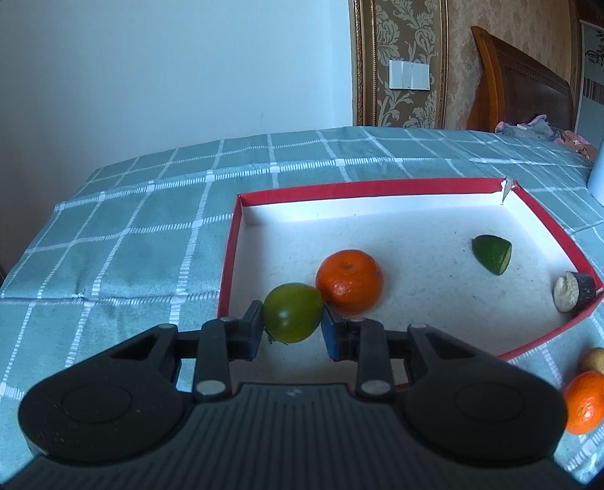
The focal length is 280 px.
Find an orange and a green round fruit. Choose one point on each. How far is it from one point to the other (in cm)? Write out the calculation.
Orange: pixel (349, 281), depth ≈ 16.8 cm
Green round fruit: pixel (292, 312), depth ≈ 13.2 cm
Difference in the image plane ≈ 3.5 cm
Depth difference = 16.8 − 13.2 = 3.6 cm
Straight-line distance = √(difference in the image plane² + depth difference²) = √(3.5² + 3.6²) = 5.0 cm
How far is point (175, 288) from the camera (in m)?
0.216
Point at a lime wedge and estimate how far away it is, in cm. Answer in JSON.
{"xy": [491, 250], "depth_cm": 19.4}
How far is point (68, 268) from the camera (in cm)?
23.7
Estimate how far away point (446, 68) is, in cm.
73.3
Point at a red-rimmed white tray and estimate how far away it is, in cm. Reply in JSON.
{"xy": [418, 227], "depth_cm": 25.5}
